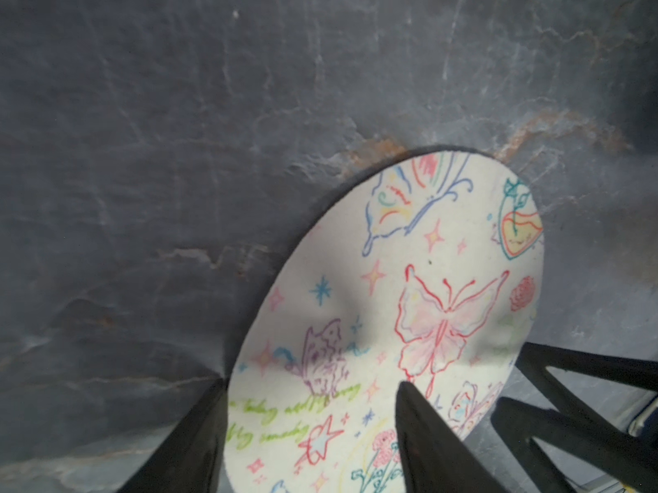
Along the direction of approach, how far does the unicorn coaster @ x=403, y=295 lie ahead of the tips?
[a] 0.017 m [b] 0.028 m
[b]
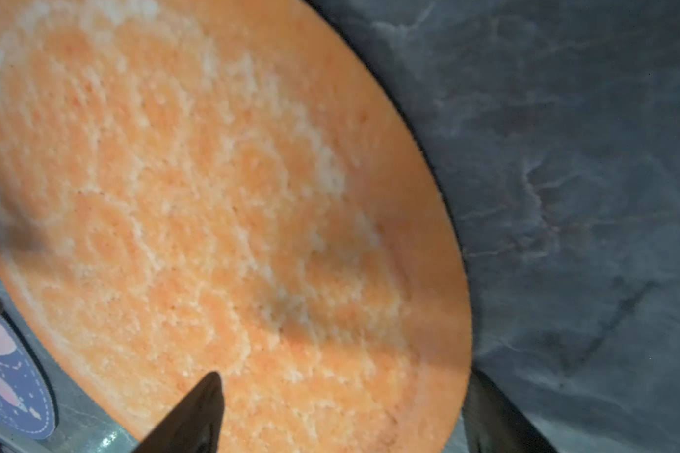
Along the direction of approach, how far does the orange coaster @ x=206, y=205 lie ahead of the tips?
0.024 m
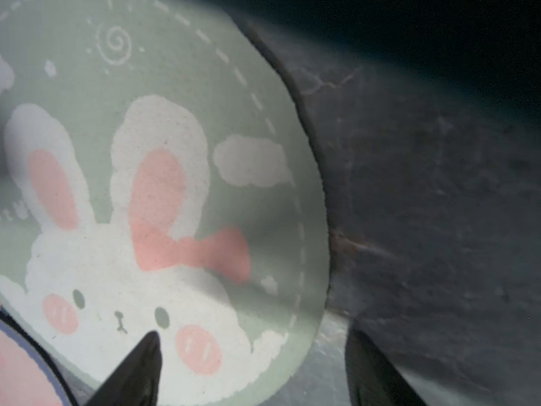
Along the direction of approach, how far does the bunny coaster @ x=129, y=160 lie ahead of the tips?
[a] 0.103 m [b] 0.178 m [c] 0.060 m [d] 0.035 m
[d]
